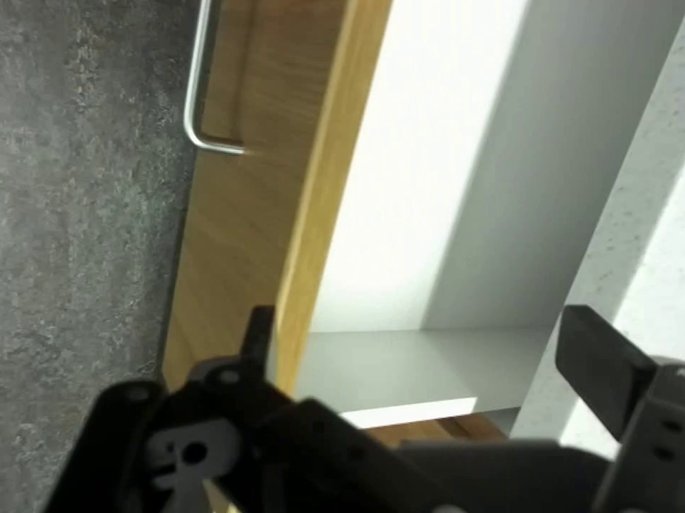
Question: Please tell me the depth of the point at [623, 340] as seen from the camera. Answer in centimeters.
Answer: Estimated at 13.5 cm.

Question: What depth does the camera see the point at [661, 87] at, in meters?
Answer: The depth is 0.266 m.

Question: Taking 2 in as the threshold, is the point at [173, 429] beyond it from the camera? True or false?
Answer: true

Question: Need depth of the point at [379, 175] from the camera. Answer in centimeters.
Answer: 35.5 cm, roughly.

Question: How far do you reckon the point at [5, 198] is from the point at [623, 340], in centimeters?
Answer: My estimate is 102.5 cm.

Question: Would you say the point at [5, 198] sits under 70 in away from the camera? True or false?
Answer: true

